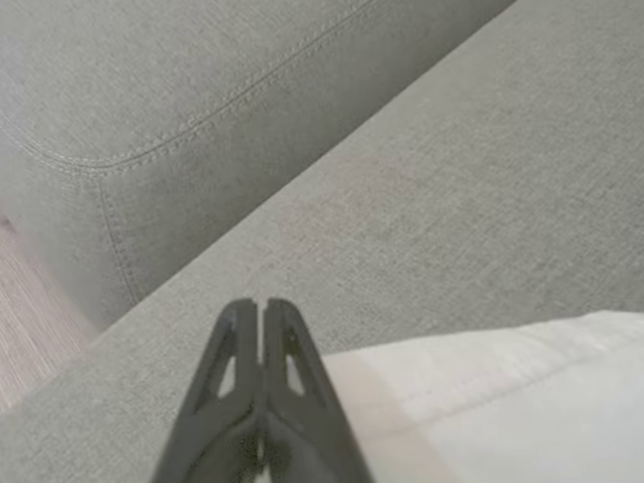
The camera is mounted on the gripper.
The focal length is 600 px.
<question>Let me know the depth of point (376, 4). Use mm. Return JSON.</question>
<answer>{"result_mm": 406}</answer>
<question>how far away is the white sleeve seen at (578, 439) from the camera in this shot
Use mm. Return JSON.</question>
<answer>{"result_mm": 175}</answer>
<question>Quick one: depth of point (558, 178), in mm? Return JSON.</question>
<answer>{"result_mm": 240}</answer>
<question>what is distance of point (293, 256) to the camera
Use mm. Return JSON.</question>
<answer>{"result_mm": 246}</answer>
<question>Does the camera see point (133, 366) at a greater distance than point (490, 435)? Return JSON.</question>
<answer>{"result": true}</answer>
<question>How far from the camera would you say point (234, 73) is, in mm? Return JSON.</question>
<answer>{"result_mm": 371}</answer>
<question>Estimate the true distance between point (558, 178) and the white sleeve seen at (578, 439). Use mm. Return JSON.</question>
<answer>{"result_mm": 104}</answer>
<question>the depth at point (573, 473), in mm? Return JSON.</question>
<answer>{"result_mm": 170}</answer>
